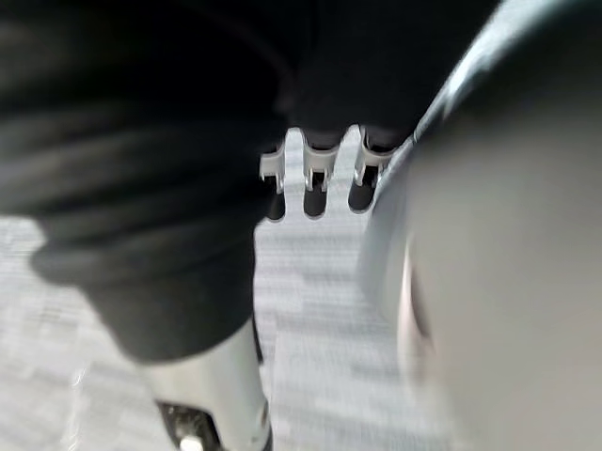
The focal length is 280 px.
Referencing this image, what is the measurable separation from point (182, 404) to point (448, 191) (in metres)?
0.13

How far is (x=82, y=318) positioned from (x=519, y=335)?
3.322ft

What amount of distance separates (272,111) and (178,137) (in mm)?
19

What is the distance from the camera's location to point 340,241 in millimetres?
546

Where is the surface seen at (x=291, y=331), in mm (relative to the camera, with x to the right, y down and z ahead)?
(-5, 187, 560)

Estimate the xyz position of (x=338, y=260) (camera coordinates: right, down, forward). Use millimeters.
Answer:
(85, 46, 542)

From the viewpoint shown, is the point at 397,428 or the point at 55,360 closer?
the point at 397,428

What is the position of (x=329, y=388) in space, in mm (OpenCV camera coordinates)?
(65, 275, 514)

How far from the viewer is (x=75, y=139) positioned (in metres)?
0.04

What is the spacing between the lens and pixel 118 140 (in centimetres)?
4.0

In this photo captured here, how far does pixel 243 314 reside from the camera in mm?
64

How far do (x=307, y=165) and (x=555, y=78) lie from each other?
105 mm

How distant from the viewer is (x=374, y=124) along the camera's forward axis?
82mm

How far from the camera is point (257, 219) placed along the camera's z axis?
63 mm

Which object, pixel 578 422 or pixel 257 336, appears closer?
pixel 257 336

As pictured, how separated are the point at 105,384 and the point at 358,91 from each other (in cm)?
94.7

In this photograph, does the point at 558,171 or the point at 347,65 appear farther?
the point at 558,171

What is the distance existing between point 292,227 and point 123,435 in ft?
2.19

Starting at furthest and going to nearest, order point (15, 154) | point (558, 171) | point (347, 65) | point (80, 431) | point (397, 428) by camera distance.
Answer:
point (80, 431), point (397, 428), point (558, 171), point (347, 65), point (15, 154)

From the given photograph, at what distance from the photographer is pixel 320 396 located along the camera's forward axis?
1.703 feet

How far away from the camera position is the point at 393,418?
1.530 feet

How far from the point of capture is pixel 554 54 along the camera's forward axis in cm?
9.0

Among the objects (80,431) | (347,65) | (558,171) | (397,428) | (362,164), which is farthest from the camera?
(80,431)
